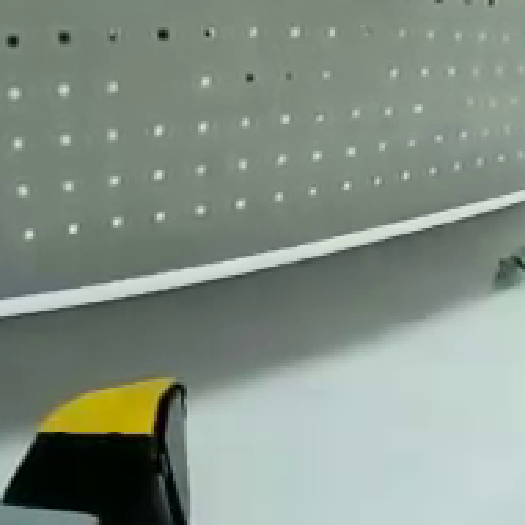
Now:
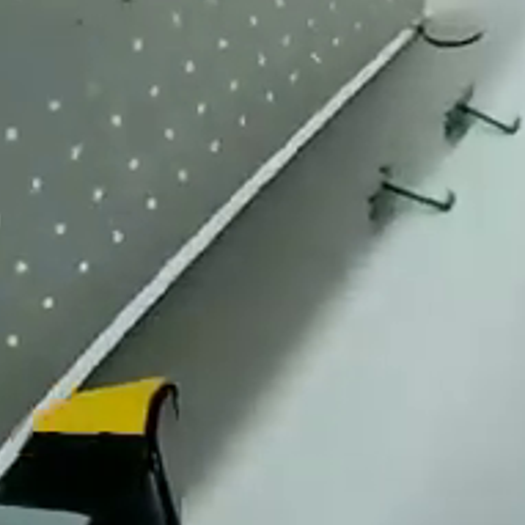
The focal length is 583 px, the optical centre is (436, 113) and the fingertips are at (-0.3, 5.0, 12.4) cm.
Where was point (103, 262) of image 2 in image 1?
[258, 209]
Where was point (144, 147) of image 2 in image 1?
[329, 148]
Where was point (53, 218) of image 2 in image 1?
[242, 154]
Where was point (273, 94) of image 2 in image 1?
[437, 170]
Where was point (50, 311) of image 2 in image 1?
[199, 218]
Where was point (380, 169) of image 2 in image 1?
[521, 247]
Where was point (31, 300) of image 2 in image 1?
[189, 200]
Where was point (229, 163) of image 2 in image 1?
[383, 199]
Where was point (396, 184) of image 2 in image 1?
out of view
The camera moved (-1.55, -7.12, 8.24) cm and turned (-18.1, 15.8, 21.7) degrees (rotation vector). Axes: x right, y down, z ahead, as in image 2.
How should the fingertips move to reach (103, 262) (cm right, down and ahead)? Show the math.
In image 1: (258, 209)
Lens distortion: too large to triangulate
Estimated depth ≈ 24.4 cm
Right of the camera ≈ -16.3 cm
Down from the camera ≈ 7.2 cm
From the fingertips = (right, down, depth) − fingertips = (-16.3, 7.2, 24.4) − (-0.3, 5.0, 12.4) = (-16.0, 2.2, 12.0) cm
Between the fingers? no
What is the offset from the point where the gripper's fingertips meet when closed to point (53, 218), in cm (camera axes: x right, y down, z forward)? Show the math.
In image 1: (242, 154)
Lens distortion: too large to triangulate
Estimated depth ≈ 21.3 cm
Right of the camera ≈ -16.8 cm
Down from the camera ≈ 4.6 cm
From the fingertips = (right, down, depth) − fingertips = (-16.8, 4.6, 21.3) − (-0.3, 5.0, 12.4) = (-16.5, -0.4, 8.9) cm
Between the fingers? no
